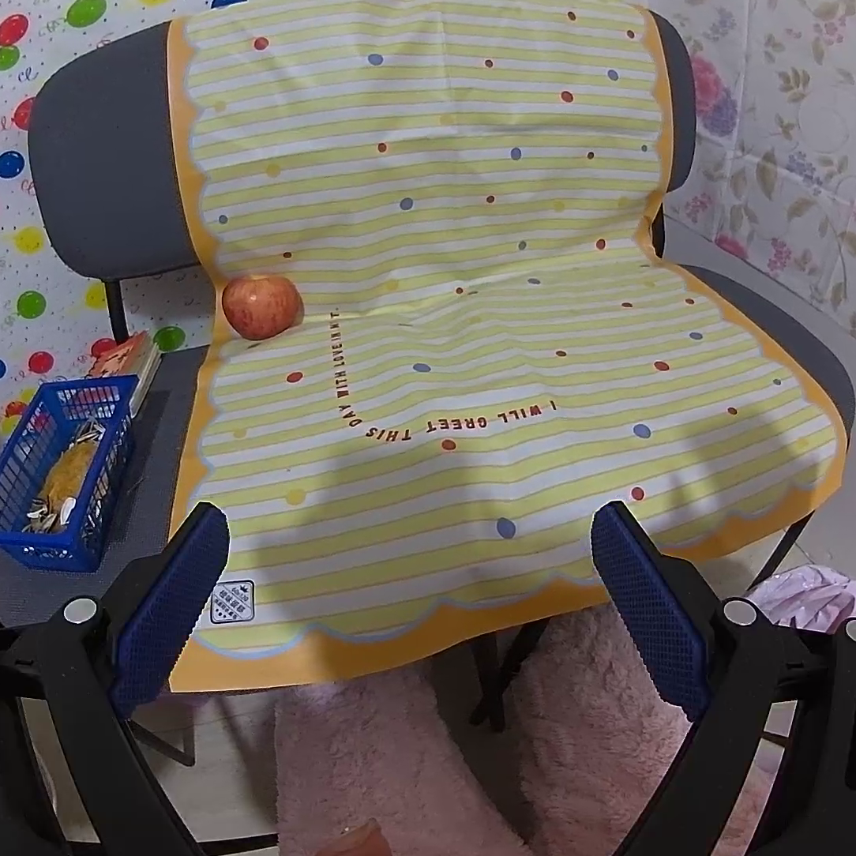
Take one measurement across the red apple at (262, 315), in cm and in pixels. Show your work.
Actual span ≈ 6.3 cm
Opposite edges: (261, 277), (263, 339)
Span in pixels = sqrt((263 - 261)^2 + (339 - 277)^2) = 62 px
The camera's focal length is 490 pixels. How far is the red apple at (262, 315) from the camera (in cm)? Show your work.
Distance = focal length * actual span / span in pixels = 490 * 6.3 / 62 = 49.8 cm
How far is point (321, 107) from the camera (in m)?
0.418
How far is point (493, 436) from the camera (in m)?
0.347
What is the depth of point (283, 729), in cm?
30.5
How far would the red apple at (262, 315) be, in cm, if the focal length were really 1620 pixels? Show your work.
Distance = focal length * actual span / span in pixels = 1620 * 6.3 / 62 = 164.6 cm
